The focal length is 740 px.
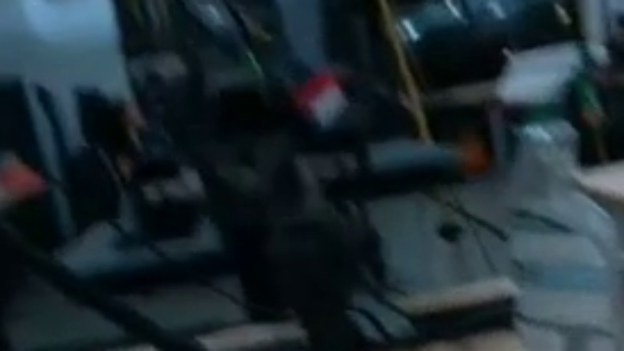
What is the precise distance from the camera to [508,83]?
0.673 meters

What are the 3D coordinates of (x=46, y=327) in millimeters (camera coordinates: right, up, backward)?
(-296, -168, -791)

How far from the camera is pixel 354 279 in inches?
31.24

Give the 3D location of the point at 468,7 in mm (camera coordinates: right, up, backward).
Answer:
(981, 1045, -4900)

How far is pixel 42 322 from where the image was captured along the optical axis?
0.783m

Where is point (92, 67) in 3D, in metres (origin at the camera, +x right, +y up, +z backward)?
(-1.410, 0.680, -4.751)

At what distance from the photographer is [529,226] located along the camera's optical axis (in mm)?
672

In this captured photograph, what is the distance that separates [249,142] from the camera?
0.604m

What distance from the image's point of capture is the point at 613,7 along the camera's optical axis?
15.788 ft

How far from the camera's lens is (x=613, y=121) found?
4664mm

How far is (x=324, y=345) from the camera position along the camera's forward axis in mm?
789

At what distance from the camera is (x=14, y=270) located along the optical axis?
758mm

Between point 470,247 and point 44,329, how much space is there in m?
1.128

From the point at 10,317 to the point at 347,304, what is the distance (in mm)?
362
